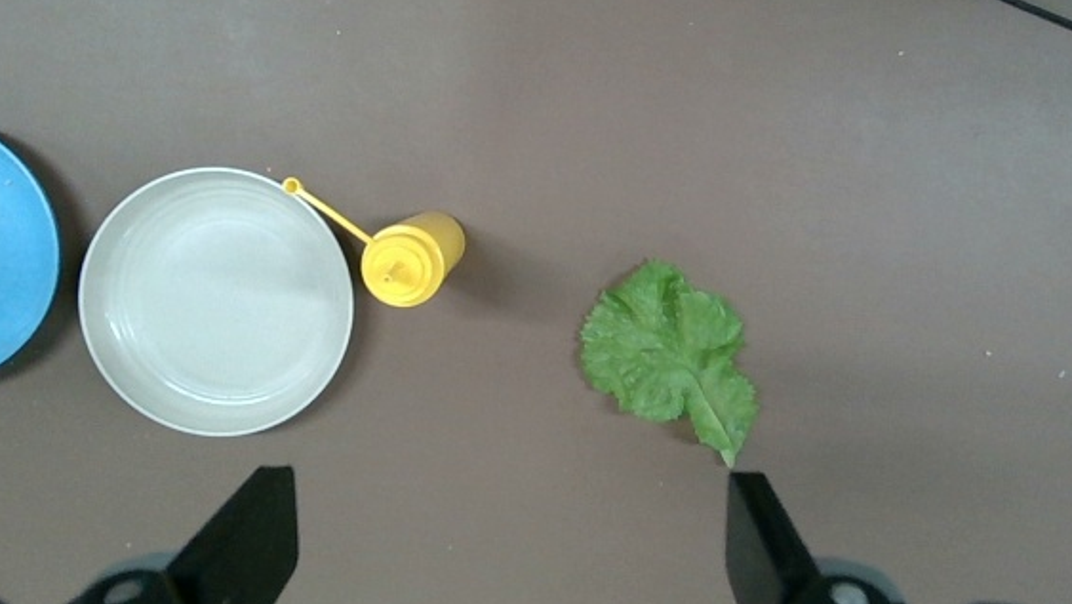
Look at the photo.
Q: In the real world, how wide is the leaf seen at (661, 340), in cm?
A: 14.5 cm
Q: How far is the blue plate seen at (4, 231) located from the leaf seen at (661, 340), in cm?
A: 49.7 cm
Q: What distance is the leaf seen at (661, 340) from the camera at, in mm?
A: 566 mm
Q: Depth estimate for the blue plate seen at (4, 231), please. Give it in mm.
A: 541 mm
